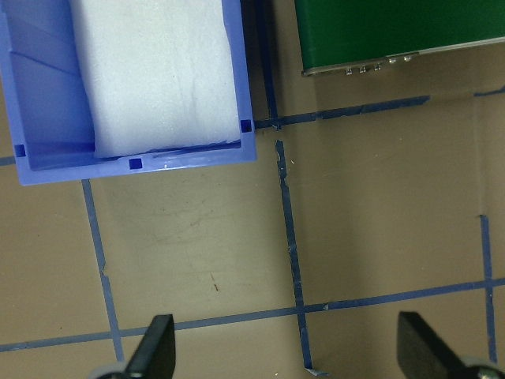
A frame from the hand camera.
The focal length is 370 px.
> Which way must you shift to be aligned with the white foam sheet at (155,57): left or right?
Left.
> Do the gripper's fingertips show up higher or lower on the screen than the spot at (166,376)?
Higher.
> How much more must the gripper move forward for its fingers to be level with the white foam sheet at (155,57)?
Approximately 257 millimetres.
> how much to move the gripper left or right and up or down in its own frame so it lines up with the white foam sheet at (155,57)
Left 123 millimetres, then up 175 millimetres.
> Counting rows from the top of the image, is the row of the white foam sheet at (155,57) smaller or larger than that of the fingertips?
Smaller.
